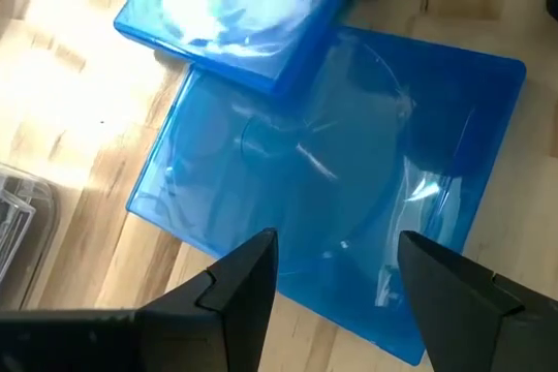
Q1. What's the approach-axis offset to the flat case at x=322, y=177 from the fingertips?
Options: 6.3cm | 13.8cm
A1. 6.3cm

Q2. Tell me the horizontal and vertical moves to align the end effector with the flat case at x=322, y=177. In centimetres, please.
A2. left 0.6cm, up 0.4cm

